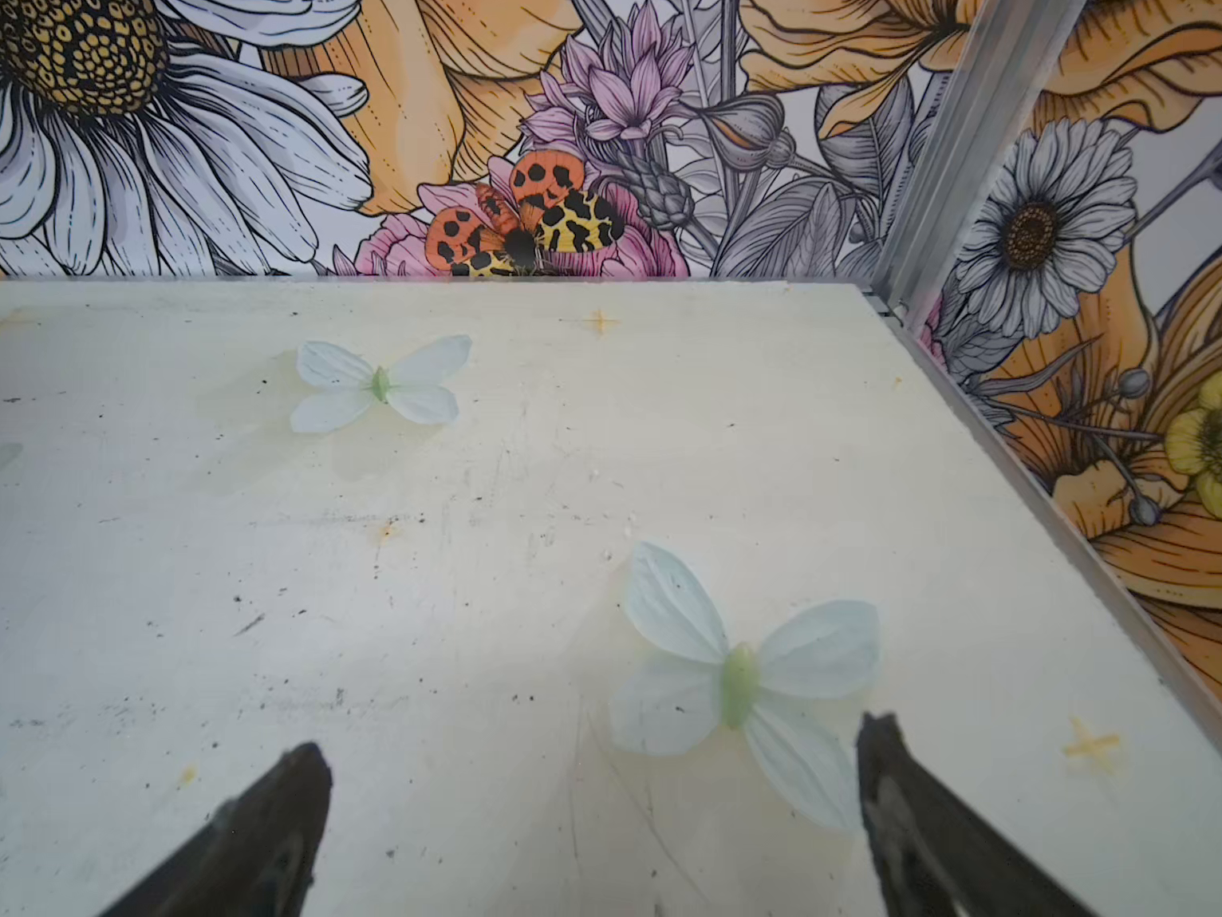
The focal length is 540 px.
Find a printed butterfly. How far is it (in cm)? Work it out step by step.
Location: (553, 216)
Endpoints: (452, 272), (583, 190)
Span in the image = sqrt((583 - 452)**2 + (272 - 190)**2) = 155 px
Actual span ~ 12.1 cm
Depth = focal length * actual span / span in the image = 540 * 12.1 / 155 = 42.2 cm
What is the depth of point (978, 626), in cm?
22.0
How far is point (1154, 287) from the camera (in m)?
0.277
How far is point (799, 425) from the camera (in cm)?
29.9
